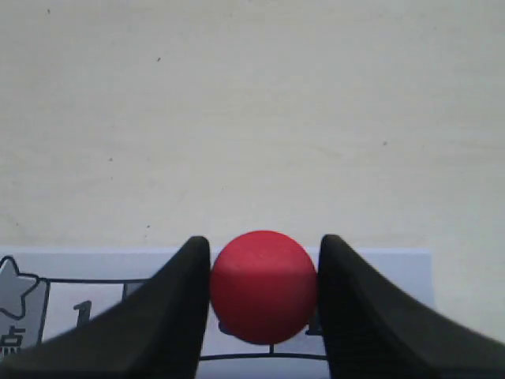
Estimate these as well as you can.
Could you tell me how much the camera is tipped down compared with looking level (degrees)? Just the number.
74
